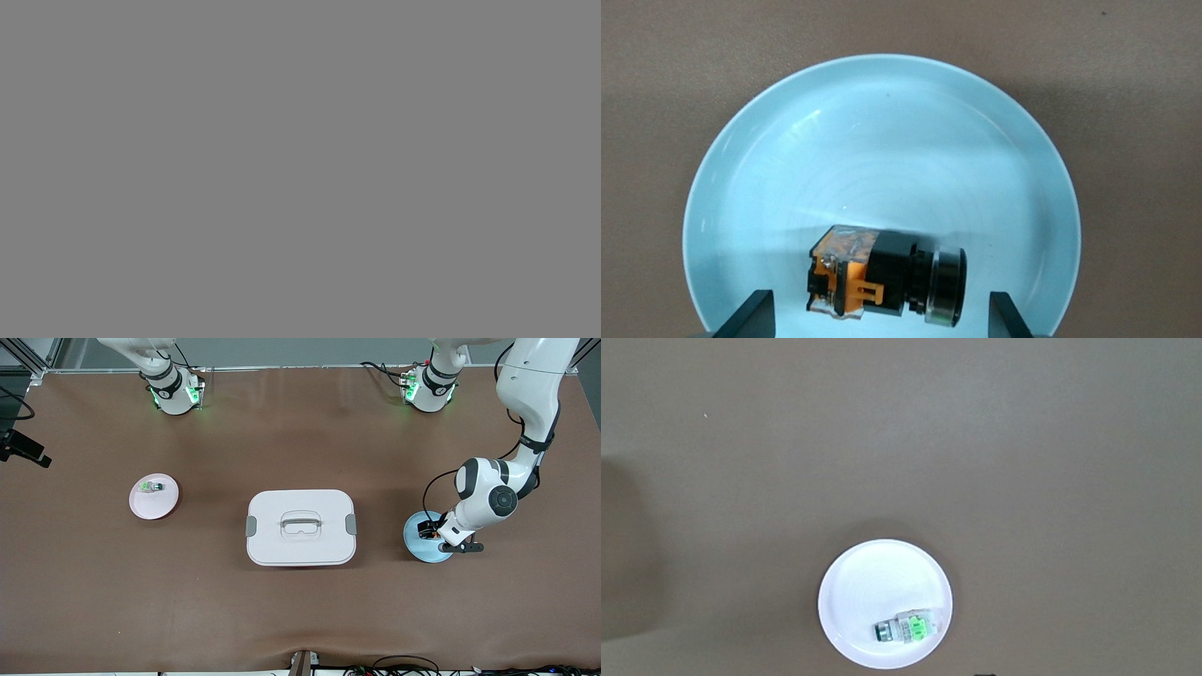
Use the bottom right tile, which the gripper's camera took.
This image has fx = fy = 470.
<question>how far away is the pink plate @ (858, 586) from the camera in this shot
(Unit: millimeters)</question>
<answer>Its depth is about 654 mm.</answer>
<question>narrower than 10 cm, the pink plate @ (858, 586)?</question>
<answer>no</answer>
